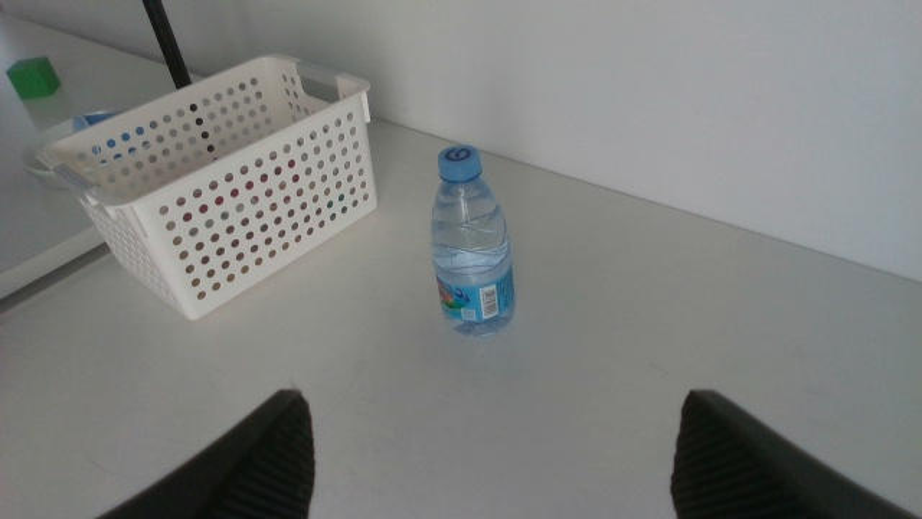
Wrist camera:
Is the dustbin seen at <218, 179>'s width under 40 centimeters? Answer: Yes
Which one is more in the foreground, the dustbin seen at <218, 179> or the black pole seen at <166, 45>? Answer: The dustbin
